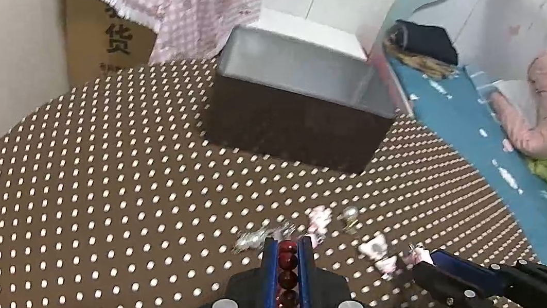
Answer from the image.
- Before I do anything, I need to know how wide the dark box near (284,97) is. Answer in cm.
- About 14.0 centimetres, judging by the image.
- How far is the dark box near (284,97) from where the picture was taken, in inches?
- It's about 8.9 inches away.
